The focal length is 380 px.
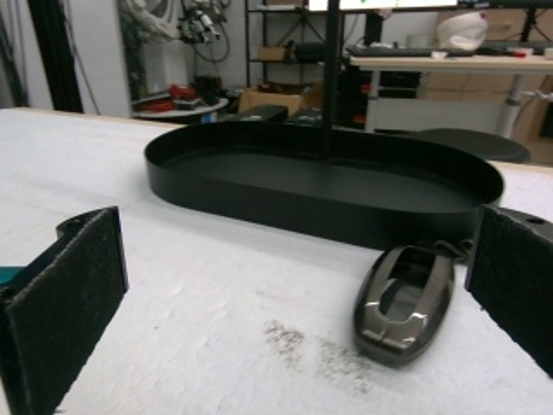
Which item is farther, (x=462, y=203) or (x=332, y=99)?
(x=332, y=99)

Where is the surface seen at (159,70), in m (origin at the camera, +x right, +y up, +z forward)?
(-0.949, 1.115, 2.990)

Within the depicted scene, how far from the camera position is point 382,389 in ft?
0.512

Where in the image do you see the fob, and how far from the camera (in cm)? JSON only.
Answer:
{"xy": [403, 303], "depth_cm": 18.4}

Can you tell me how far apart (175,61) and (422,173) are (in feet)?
10.311

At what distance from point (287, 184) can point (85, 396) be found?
23.1 cm

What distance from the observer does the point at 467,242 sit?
0.247 metres

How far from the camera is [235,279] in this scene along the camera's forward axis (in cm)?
21.8

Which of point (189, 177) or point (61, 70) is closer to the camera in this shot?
point (189, 177)

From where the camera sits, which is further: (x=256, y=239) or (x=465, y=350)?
(x=256, y=239)

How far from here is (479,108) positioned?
1.732 meters

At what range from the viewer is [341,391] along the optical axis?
0.154 metres

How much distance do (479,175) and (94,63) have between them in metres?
2.310

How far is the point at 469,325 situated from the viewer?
0.189 metres

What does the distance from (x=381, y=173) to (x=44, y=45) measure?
4.125ft

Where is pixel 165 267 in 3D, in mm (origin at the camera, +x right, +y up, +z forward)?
(-68, -37, 227)

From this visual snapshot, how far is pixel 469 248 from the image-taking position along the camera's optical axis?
0.244 m

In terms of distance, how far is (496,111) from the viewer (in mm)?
1673
